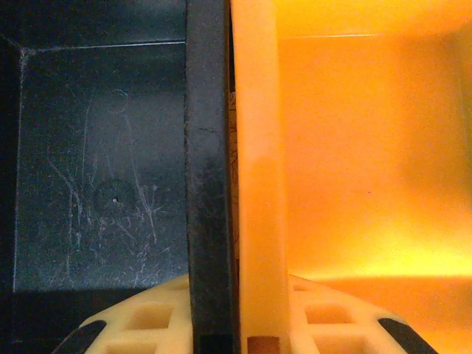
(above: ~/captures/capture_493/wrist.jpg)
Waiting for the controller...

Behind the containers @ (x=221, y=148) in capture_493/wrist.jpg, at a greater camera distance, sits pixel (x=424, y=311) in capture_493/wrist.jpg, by 7 cm.
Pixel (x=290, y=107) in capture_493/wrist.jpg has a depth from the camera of 14 cm.
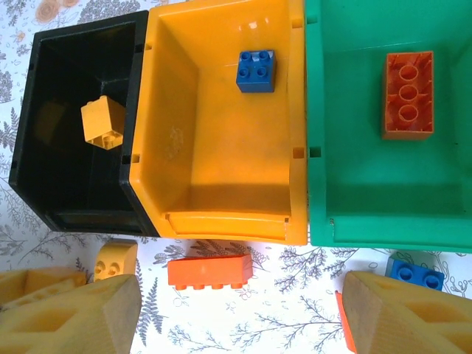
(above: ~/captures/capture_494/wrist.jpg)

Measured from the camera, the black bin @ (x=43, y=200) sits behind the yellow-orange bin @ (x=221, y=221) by 4 cm.
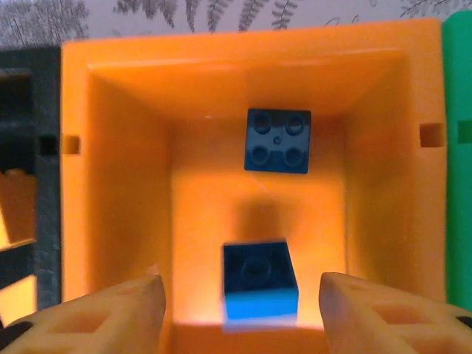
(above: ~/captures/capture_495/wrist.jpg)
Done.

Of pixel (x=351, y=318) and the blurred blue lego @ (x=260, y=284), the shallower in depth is pixel (x=351, y=318).
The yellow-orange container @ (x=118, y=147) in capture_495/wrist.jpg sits 11 cm from the camera.
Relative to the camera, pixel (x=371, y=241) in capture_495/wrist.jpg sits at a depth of 12 cm.
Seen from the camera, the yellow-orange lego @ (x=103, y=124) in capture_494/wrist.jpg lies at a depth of 27 cm.
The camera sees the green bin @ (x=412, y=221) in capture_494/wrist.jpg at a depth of 18 cm.
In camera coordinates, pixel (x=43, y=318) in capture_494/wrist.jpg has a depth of 7 cm.
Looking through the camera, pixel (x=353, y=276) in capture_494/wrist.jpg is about 9 cm away.
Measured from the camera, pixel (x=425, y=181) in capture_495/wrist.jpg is 8 cm away.
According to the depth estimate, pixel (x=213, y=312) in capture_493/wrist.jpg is 6 cm from the camera.
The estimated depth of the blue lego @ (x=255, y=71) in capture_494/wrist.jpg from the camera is 25 cm.
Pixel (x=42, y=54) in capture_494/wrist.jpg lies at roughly 26 cm from the camera.
